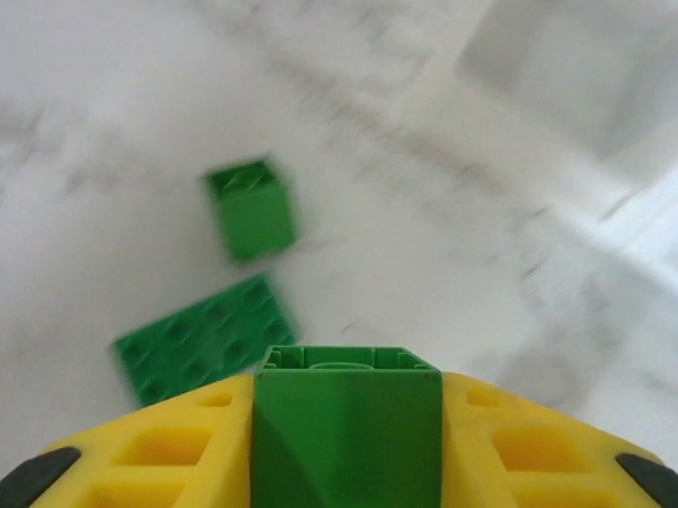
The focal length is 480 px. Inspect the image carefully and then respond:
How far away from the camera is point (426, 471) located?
0.07 meters

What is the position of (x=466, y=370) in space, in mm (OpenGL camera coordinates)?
(58, -53, -218)

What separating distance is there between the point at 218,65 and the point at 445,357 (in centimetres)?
17.5

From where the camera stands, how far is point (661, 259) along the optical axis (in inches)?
8.37

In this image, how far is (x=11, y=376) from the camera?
0.18 metres

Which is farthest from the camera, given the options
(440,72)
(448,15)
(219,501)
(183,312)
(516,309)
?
(448,15)

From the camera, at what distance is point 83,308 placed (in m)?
0.19

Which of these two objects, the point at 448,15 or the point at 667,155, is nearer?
the point at 667,155

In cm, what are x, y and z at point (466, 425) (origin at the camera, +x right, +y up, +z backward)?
(1.9, -2.6, -7.2)

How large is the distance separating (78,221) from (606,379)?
25.3cm

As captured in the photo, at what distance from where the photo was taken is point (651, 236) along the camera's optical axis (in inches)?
8.21

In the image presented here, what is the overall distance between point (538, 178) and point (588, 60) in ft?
0.39

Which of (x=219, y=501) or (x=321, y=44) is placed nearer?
(x=219, y=501)

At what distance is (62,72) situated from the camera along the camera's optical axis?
0.701 ft

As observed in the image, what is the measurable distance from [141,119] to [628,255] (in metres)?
0.23

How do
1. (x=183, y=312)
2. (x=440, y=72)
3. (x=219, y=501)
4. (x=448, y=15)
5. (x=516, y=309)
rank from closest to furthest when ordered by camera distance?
(x=219, y=501) → (x=183, y=312) → (x=440, y=72) → (x=516, y=309) → (x=448, y=15)

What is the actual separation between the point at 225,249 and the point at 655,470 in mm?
176

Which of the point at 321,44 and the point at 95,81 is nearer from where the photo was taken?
the point at 95,81

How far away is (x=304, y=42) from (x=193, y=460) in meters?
0.22

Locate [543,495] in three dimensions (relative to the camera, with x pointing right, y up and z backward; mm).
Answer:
(25, -29, -58)

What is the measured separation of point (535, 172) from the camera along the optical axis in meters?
0.21

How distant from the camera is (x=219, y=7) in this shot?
238 mm

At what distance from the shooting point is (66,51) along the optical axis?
216mm
